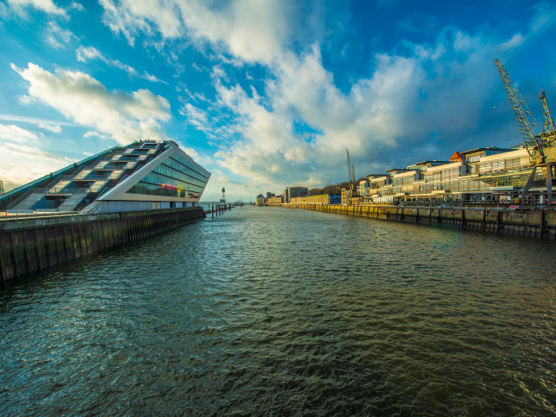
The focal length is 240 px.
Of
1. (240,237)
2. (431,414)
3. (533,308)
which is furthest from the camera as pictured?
(240,237)

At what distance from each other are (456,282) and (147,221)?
39195 millimetres

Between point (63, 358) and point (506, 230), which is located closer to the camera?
point (63, 358)

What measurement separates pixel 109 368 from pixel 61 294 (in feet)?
28.5

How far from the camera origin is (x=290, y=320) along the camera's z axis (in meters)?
9.74

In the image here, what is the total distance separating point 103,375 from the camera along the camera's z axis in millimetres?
6748

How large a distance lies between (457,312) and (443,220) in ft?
161

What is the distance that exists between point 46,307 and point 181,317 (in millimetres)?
6667

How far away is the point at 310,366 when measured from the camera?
699cm

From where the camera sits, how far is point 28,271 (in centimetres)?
1635

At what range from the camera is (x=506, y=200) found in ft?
201

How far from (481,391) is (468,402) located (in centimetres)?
70

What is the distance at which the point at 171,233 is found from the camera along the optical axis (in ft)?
142

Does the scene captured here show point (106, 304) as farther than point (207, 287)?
No

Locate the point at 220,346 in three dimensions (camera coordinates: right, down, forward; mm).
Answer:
(-1910, 4577, 8013)

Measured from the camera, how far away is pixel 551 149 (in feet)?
135

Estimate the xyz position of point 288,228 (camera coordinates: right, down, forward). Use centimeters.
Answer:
(207, 418, 4906)

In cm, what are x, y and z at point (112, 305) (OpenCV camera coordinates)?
(-770, 452, 1136)

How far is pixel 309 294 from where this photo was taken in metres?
12.7

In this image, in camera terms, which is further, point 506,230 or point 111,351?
point 506,230

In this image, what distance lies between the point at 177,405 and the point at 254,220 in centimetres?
6791

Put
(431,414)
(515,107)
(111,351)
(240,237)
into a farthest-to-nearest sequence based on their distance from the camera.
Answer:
(515,107)
(240,237)
(111,351)
(431,414)

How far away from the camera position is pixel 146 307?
11061 mm
